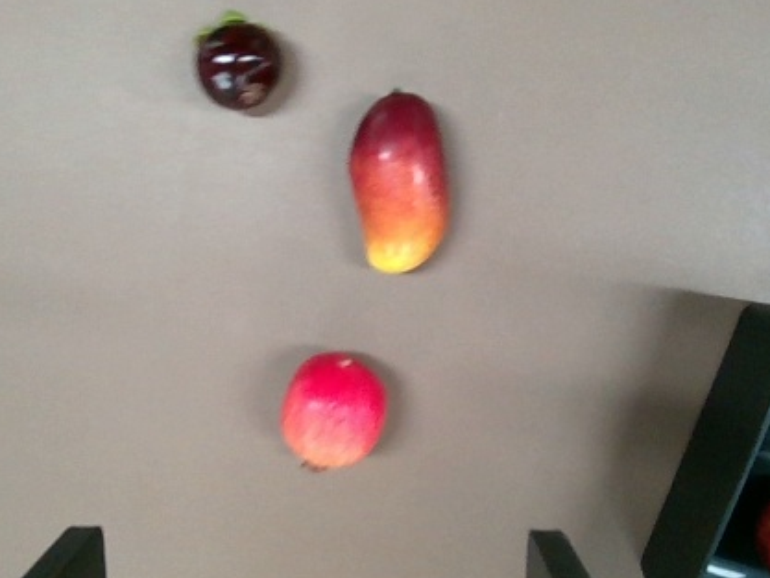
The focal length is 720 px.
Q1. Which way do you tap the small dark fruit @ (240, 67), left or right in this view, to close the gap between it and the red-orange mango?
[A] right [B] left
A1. A

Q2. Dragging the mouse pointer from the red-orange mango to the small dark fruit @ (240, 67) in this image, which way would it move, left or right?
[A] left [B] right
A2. A

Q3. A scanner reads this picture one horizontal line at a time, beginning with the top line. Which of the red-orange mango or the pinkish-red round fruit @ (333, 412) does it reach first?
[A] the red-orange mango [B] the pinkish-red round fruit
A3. A

